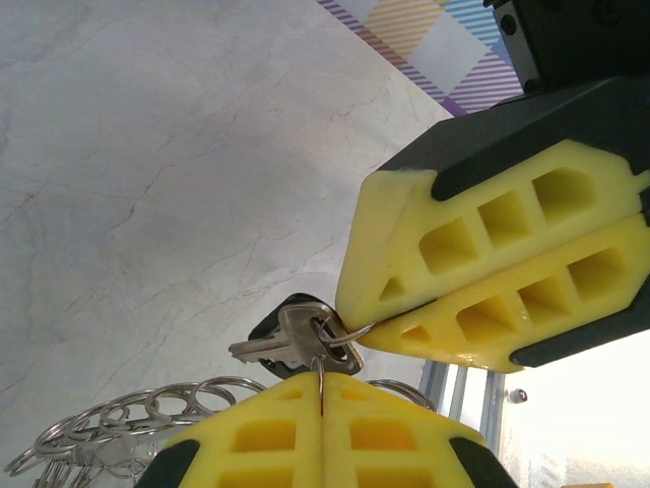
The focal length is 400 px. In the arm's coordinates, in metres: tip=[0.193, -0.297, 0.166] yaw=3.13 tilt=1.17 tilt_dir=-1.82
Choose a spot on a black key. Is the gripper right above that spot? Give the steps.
Black key: at (269, 325)
Going straight down, the gripper lands at: (181, 477)
Error right in the picture ≈ -0.009 m (measured parallel to the ground, though from here the point appears right of the landing spot)
Error up in the picture ≈ 0.023 m
Picture right, in the arm's axes = (cos(yaw), sin(yaw)) = (cos(3.13), sin(3.13)) = (-1.000, 0.012)
Picture up, in the arm's axes = (-sin(yaw), cos(yaw)) = (-0.012, -1.000)
Move = error right × picture right + error up × picture up = -0.009 × (-1.000, 0.012) + 0.023 × (-0.012, -1.000) = (0.009, -0.023) m
New position = tip + move = (0.193, -0.297) + (0.009, -0.023) = (0.202, -0.320) m
Length of the move = √(0.009² + (-0.023)²) = 0.025 m
Lined up (within 0.02 m)? 0.025 ≥ 0.02, so no
